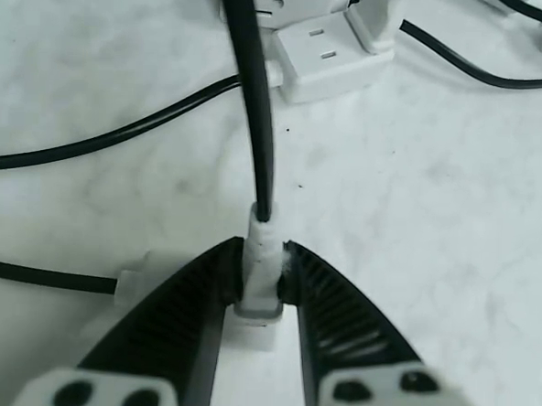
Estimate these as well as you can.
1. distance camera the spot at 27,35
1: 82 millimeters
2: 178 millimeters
2
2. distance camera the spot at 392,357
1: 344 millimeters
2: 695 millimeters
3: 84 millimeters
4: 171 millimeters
3
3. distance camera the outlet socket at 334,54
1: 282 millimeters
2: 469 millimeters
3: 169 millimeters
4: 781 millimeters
3
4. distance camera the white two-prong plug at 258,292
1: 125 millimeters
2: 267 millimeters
1
